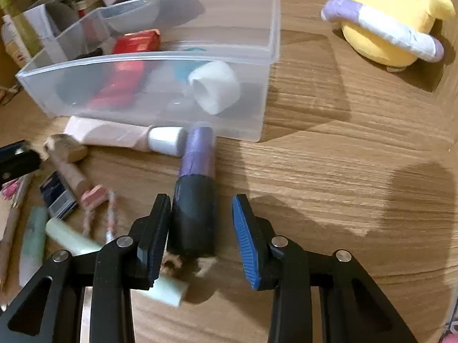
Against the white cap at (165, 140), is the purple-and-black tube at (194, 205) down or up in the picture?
down
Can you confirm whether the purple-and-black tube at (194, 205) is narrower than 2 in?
Yes.
